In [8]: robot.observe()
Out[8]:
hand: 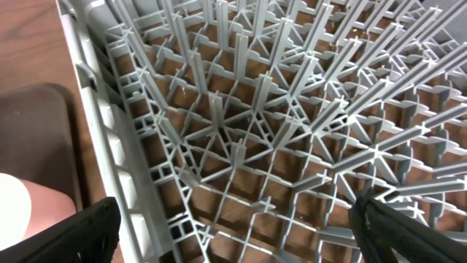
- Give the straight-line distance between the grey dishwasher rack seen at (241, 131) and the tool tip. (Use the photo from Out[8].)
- about 7.5 in
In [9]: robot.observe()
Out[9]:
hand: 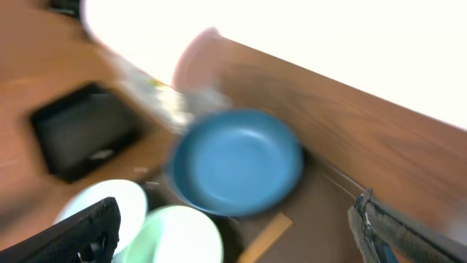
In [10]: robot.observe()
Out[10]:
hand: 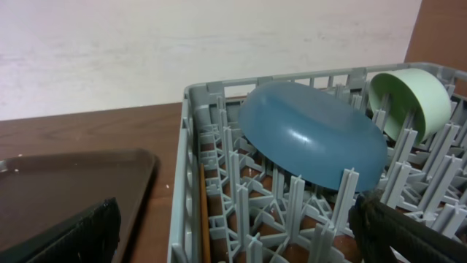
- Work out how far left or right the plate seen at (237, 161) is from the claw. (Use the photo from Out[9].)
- 0.3 in right
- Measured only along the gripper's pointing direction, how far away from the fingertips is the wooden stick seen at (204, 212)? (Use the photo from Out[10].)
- about 5.4 in
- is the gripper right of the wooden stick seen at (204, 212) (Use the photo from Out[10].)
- yep
